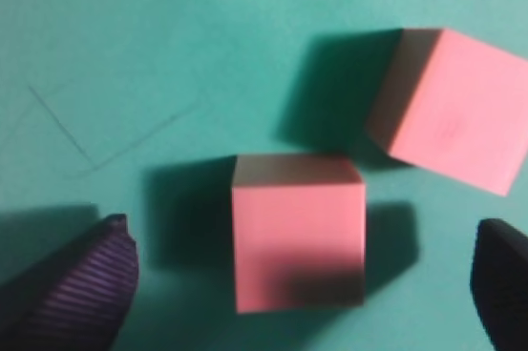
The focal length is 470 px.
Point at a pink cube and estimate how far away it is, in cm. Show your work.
Position in the image: (460, 108)
Edges: (436, 171), (487, 44)
Size in pixels = √((487 - 436)² + (171 - 44)²) = 137 px
True size ≈ 3.0 cm
Depth = focal length · true size / size in pixels = 470 · 3.0 / 137 = 10.3 cm
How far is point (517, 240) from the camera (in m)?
0.102
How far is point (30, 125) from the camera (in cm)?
12.7
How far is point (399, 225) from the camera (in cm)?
14.1
